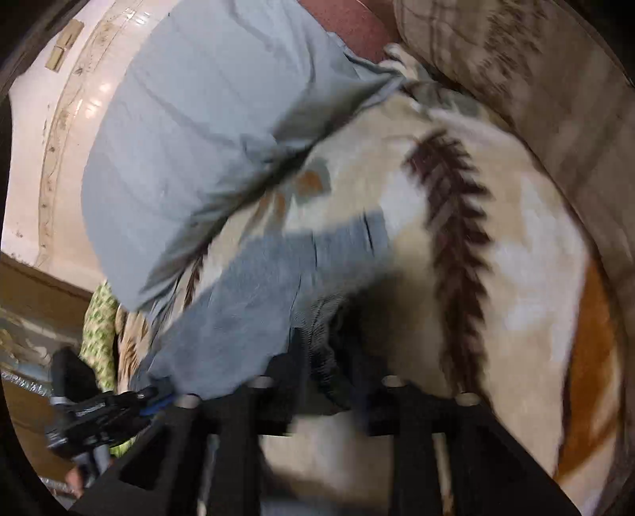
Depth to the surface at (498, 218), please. Around 13.5 centimetres.
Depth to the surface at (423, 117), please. Around 18.9 centimetres.
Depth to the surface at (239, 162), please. Around 24.5 centimetres.
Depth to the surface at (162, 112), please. Around 23.4 centimetres.
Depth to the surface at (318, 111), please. Around 22.1 centimetres.
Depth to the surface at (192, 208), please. Around 27.8 centimetres.
